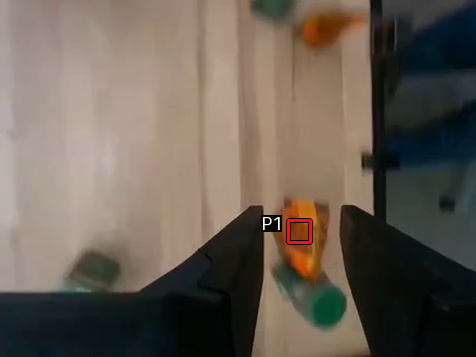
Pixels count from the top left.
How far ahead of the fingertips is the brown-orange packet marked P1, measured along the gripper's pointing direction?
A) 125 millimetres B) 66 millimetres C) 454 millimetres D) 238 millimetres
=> D
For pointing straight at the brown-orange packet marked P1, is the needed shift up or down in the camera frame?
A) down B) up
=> A
